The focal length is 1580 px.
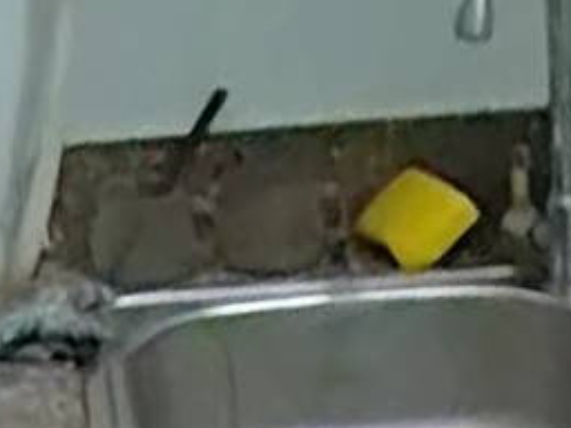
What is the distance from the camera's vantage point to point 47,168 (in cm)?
129.8

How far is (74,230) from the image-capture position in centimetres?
130.5

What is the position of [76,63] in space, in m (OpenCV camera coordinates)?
(-0.167, -0.122, 1.272)

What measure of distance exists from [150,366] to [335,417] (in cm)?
15.4

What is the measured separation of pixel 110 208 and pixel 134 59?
12.5cm

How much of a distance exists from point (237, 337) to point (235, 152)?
18.6 cm

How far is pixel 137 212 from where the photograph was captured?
131.6 centimetres

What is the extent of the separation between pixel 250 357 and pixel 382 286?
11.5 cm

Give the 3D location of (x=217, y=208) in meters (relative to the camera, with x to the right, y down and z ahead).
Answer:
(-0.056, -0.005, 1.314)

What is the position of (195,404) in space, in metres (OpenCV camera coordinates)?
(-0.069, 0.148, 1.229)

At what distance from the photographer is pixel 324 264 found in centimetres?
131.8

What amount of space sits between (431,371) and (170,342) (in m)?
0.20

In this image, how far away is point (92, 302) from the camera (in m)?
1.20

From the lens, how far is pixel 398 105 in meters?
1.37

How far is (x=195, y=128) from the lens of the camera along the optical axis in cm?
133.1

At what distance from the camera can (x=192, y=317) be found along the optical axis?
3.997 feet

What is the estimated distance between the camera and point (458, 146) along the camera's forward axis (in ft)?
4.57

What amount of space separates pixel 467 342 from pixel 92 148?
0.34 metres
